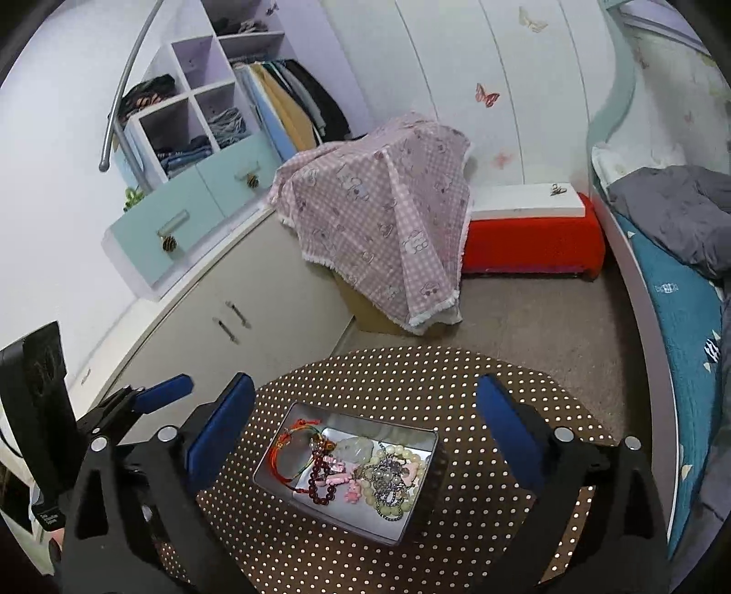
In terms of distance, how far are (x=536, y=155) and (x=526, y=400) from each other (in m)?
1.361

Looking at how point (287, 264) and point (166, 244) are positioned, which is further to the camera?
point (287, 264)

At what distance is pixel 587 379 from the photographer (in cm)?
76.2

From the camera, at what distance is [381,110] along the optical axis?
1.239 m

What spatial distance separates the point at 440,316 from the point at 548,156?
0.986m

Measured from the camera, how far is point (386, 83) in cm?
111.8

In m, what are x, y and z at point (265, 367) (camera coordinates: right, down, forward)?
(-0.351, 0.248, 0.950)

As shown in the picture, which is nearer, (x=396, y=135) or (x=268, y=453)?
(x=268, y=453)

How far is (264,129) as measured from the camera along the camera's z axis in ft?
3.169

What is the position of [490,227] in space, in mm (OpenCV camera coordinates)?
(555, -307, 1126)

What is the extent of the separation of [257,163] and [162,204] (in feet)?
1.411

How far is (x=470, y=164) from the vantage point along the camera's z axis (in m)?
1.272

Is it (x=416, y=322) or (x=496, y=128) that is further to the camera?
(x=496, y=128)

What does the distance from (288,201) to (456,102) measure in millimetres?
940

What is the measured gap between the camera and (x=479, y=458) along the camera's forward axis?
8.13 inches

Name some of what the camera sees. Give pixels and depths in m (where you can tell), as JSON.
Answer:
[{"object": "cream cabinet", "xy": [229, 311], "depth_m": 0.822}, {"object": "dark red bead bracelet", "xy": [320, 485]}, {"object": "red cord bracelet", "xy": [285, 441]}, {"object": "shiny metal tin", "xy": [414, 503]}, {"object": "silver chain", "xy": [389, 485]}, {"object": "pale bead bracelet", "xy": [402, 457]}]

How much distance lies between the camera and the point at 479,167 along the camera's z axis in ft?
4.155

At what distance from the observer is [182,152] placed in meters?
0.722
